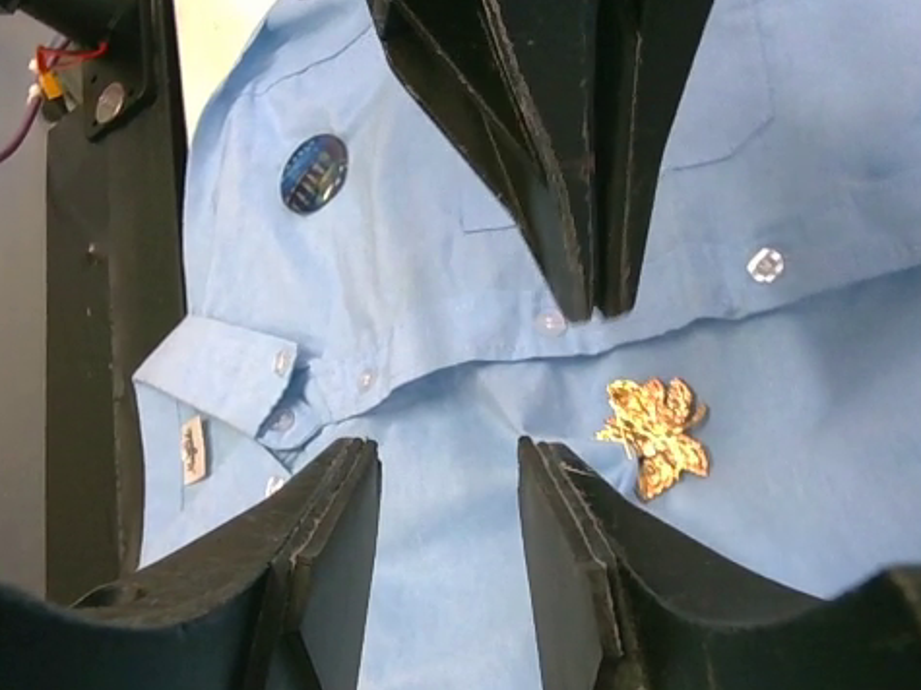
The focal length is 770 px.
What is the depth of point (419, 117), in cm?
36.2
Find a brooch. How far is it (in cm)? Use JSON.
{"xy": [654, 413], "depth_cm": 26.4}
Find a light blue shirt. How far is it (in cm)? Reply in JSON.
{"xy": [873, 132], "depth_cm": 24.8}
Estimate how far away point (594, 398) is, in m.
0.28
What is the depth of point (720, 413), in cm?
25.3
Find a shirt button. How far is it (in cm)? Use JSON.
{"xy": [766, 266], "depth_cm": 25.7}
